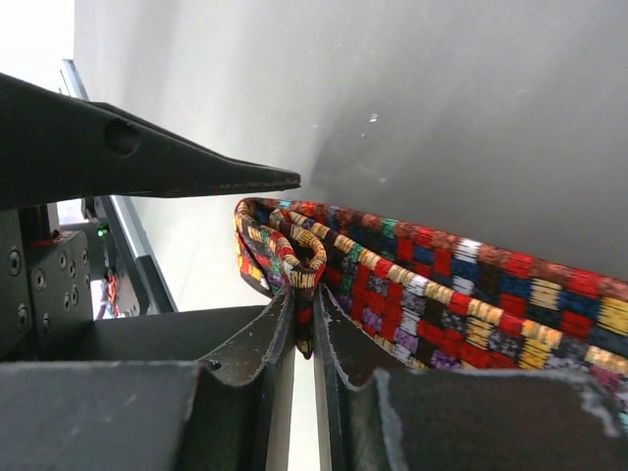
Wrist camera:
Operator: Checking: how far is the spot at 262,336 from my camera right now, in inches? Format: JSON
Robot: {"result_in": 3.6}
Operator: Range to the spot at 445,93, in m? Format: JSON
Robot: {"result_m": 0.110}
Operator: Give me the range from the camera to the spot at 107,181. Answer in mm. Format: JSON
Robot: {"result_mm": 85}
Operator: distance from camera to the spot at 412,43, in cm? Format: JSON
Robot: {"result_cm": 11.7}
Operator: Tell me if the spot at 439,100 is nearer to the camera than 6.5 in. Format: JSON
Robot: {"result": true}
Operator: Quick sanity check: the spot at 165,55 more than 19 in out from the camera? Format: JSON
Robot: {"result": false}
